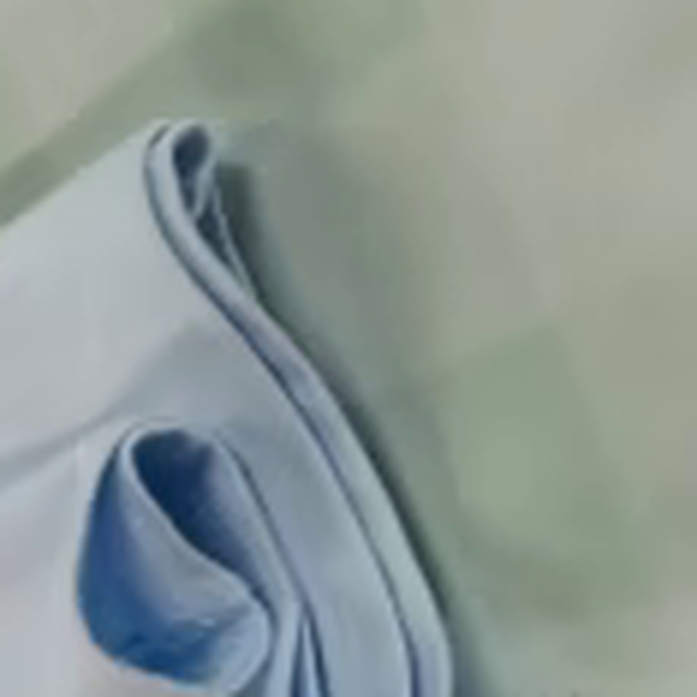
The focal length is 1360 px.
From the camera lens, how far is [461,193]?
198 millimetres

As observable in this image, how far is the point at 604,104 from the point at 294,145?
2.18 inches

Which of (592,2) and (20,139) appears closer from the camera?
(592,2)

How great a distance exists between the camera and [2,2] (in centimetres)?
25.1

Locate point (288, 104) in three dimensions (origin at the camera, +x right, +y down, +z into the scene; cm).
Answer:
(-0.9, -3.7, 21.4)

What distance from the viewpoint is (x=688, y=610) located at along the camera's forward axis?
0.630 ft

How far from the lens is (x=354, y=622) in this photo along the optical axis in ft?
0.73

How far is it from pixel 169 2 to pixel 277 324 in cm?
5.4

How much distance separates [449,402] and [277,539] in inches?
1.57

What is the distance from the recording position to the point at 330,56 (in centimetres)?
20.7

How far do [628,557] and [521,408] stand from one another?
1.06 inches

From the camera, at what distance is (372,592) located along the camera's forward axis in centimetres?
22.0

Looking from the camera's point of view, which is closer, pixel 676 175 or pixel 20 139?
pixel 676 175

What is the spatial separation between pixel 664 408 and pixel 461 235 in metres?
0.04

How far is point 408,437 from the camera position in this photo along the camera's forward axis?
0.715ft

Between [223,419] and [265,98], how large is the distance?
0.05m

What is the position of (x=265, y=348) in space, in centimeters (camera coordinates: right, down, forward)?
(-1.4, 0.0, 22.6)

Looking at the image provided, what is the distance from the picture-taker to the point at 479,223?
197 mm

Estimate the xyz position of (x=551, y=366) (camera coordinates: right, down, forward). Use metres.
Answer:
(0.029, 0.003, 0.196)

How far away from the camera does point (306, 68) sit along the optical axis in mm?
210
